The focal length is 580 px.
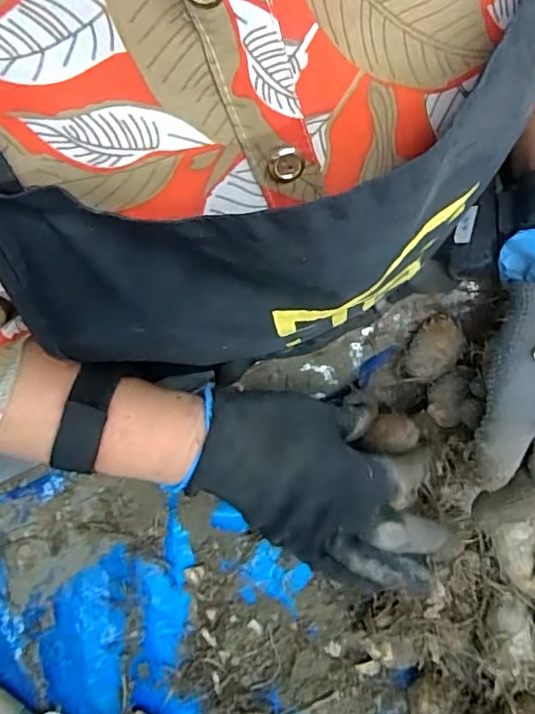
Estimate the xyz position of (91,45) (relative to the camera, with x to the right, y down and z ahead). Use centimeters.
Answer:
(-4.7, -8.4, 15.0)

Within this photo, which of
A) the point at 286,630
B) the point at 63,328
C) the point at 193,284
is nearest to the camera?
the point at 193,284

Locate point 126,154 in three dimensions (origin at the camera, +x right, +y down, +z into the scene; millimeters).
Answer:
(-43, -62, 174)

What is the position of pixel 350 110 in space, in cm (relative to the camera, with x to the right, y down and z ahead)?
(2.7, -8.1, 18.1)

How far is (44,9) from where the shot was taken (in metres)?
0.142

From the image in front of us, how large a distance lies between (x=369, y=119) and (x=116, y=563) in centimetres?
37.4

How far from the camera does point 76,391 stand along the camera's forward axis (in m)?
0.317

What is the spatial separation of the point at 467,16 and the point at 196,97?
0.090m

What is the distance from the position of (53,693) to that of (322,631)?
0.188 metres

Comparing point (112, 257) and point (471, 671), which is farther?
point (471, 671)

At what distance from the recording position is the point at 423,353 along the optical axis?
41.0cm

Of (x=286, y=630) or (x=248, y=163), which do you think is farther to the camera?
(x=286, y=630)

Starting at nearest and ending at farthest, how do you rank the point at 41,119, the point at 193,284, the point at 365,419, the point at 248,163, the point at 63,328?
the point at 41,119
the point at 248,163
the point at 193,284
the point at 63,328
the point at 365,419

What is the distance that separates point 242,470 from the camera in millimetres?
329

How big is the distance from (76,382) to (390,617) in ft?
0.831

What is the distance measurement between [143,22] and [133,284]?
0.086 meters

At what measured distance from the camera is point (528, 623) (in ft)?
1.207

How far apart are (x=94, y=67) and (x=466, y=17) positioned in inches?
4.52

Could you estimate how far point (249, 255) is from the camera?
173 millimetres

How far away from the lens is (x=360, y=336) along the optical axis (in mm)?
449

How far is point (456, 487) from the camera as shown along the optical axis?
387 millimetres

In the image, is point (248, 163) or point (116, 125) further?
point (248, 163)

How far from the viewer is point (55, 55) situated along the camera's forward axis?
5.88 inches
